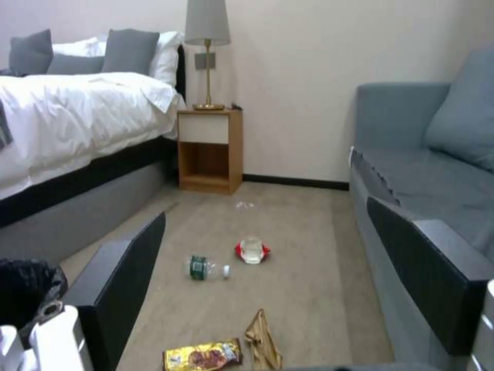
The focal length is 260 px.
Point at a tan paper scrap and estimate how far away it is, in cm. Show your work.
Pixel: (263, 337)
Edge pixels: (248, 347), (271, 338)
Apparent span = sqrt((271 - 248)^2 + (347 - 338)^2) = 25 px
True span: about 6.8 cm
Distance = focal length * true span / apparent span = 260 * 6.8 / 25 = 70.7 cm
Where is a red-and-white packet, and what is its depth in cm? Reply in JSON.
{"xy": [253, 252], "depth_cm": 107.6}
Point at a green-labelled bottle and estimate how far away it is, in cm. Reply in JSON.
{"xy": [204, 269], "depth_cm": 95.4}
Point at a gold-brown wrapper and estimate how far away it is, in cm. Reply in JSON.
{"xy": [203, 355], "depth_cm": 66.7}
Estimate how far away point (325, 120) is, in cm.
184.4
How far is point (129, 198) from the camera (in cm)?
143.0
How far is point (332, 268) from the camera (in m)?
1.04
